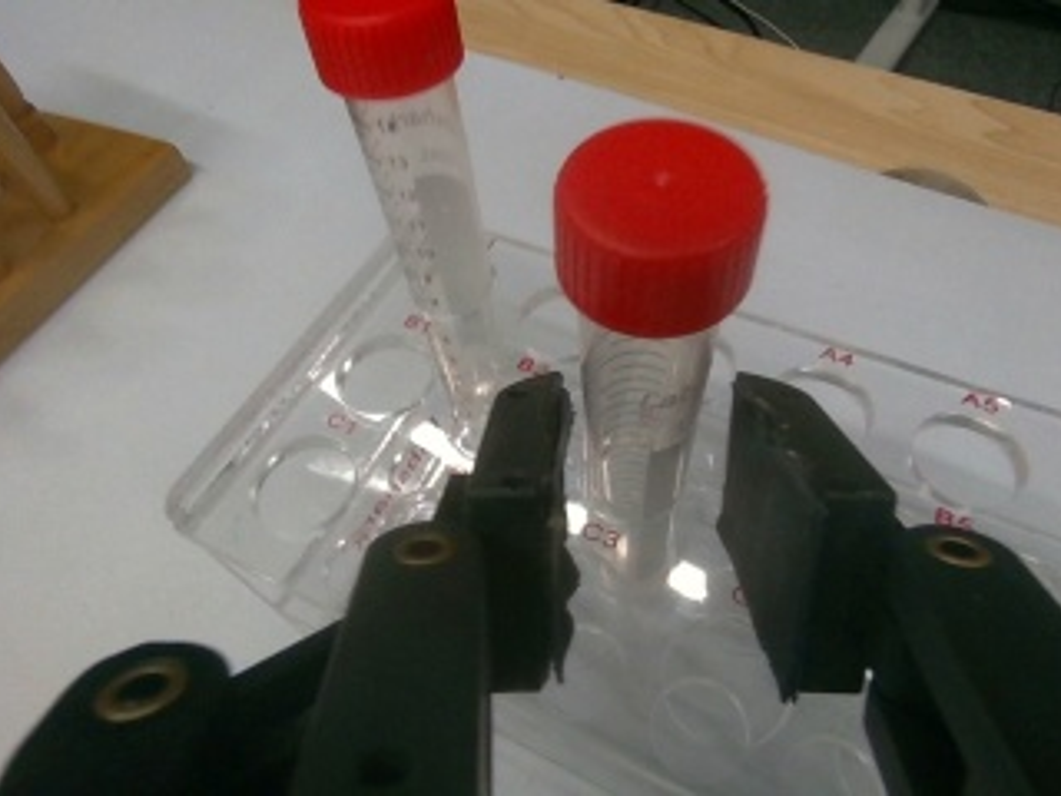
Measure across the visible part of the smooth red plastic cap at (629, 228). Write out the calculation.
Real size: about 1.9 cm
Opposite edges: (555, 228), (760, 228)
Size in pixels = 760 - 555 = 205 px
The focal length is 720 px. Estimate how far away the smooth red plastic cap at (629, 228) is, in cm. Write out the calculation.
Depth = focal length * real size / size in pixels = 720 * 1.9 / 205 = 6.7 cm
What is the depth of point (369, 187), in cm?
26.8
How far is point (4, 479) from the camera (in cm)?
20.3
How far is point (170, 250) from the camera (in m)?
0.253
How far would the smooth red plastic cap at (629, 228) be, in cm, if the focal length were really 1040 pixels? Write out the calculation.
Depth = focal length * real size / size in pixels = 1040 * 1.9 / 205 = 9.6 cm
